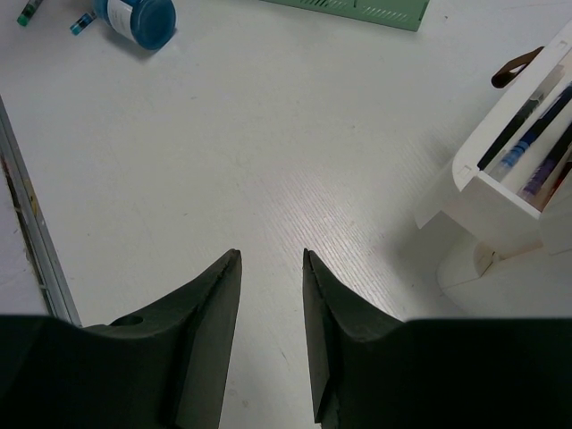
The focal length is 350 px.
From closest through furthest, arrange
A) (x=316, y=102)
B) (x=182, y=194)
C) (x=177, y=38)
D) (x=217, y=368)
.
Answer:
(x=217, y=368) < (x=182, y=194) < (x=316, y=102) < (x=177, y=38)

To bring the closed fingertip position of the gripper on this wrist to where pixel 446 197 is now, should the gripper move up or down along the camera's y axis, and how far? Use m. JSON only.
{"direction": "up", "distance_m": 0.030}

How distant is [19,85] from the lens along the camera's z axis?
0.424 m

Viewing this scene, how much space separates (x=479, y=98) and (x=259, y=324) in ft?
1.146

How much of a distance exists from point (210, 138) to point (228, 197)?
75 millimetres

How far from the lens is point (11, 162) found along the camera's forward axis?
0.389 m

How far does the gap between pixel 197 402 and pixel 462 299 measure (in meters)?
0.291

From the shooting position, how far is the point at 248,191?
37.1cm

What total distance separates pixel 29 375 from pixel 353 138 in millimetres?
383

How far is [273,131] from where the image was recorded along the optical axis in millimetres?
393

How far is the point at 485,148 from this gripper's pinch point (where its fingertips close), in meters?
0.154

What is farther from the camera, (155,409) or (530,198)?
(530,198)

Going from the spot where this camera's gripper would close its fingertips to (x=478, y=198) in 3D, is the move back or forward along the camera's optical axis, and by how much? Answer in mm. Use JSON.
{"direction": "forward", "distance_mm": 70}

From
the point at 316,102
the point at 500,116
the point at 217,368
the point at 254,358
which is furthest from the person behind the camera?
the point at 316,102

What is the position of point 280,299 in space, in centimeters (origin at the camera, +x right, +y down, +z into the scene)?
(-0.6, 7.6, 33.4)

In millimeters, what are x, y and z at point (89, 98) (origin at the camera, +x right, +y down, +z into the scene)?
(-235, -145, 415)

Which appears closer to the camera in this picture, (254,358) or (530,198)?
(530,198)

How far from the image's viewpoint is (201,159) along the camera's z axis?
38.4 cm

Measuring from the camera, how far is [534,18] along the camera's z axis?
1.417ft

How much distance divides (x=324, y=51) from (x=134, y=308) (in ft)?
1.187

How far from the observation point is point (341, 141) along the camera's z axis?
1.266ft

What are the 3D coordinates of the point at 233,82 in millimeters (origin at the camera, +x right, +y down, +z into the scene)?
(-63, -163, 416)

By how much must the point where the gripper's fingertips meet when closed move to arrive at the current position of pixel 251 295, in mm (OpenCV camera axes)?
(-27, 56, 187)

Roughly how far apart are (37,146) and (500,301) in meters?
0.488

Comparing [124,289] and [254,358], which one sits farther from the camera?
[124,289]

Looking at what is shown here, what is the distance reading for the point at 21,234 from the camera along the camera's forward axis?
359mm

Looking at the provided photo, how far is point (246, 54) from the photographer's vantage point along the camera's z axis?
429mm
